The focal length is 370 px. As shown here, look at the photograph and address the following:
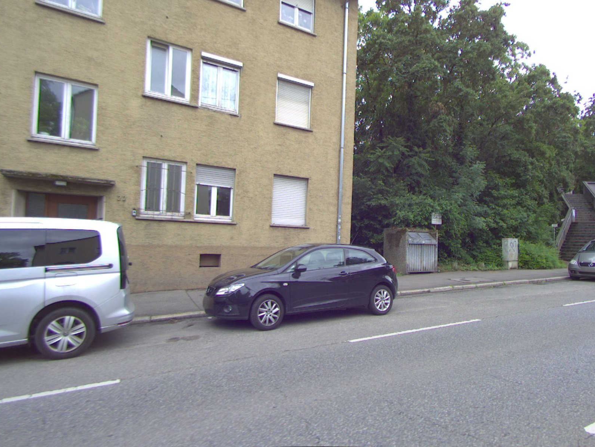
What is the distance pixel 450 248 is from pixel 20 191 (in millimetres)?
15301

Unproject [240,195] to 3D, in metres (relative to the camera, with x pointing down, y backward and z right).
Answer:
(-0.75, -10.24, -1.57)

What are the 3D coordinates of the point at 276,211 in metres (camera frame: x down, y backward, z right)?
(-0.33, -10.87, -0.61)

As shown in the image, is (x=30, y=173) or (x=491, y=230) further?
(x=491, y=230)

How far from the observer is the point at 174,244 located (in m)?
9.47

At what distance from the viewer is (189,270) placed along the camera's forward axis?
9634 mm

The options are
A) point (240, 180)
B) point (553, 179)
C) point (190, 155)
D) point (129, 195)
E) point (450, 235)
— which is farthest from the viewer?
point (553, 179)

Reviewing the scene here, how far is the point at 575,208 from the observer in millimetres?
26559

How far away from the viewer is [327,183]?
1157 cm

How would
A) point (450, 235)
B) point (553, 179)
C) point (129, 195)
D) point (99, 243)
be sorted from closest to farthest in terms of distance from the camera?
point (99, 243) < point (129, 195) < point (450, 235) < point (553, 179)

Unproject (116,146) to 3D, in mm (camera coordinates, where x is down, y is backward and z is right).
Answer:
(-1724, -8855, -4217)

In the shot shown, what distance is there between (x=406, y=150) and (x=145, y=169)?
40.3 ft

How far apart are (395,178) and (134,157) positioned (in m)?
12.3

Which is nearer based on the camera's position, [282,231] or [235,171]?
[235,171]

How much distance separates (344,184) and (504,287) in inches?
224

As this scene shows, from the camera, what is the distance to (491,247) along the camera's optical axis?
54.6ft

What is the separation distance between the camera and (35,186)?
8186 millimetres

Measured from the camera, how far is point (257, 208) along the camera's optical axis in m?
10.5

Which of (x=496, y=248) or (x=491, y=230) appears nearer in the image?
(x=496, y=248)

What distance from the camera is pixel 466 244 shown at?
17.0 metres

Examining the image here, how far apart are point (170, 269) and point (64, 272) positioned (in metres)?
4.54

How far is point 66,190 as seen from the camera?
8.48 m

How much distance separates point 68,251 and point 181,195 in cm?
466
